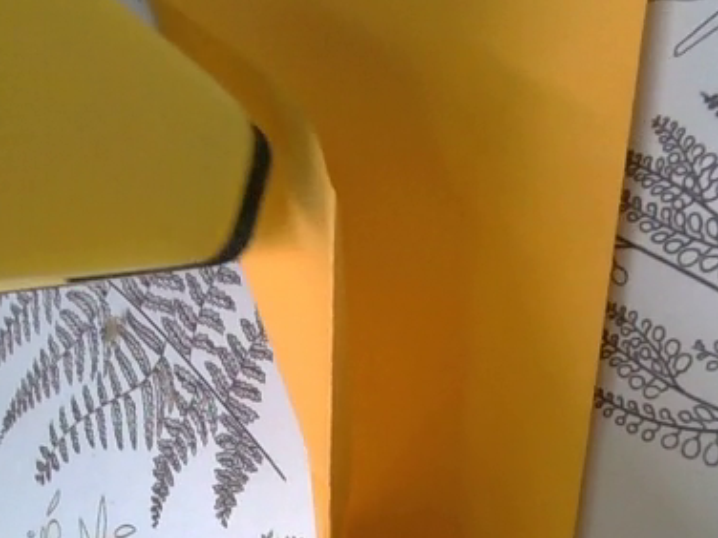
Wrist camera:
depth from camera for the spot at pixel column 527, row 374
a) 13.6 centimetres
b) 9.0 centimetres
b) 9.0 centimetres

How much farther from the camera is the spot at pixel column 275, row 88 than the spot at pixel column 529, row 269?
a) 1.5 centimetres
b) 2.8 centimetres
b) 2.8 centimetres

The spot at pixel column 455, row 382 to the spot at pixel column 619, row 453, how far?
2.2 centimetres

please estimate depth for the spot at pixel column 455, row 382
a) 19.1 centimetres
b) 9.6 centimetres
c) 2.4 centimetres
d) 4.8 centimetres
b) 9.6 centimetres

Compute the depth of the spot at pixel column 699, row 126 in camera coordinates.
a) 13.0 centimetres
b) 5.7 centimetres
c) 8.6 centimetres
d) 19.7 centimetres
c) 8.6 centimetres

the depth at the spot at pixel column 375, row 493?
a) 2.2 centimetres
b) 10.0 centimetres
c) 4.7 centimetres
b) 10.0 centimetres

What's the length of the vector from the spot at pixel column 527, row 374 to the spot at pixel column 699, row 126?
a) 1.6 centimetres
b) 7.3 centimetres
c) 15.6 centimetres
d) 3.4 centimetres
d) 3.4 centimetres

